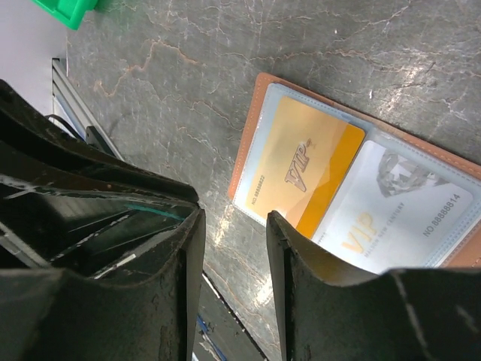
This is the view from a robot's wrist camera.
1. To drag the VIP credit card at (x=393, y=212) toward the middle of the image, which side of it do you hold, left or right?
left
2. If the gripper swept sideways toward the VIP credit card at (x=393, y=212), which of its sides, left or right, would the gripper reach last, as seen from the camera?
right
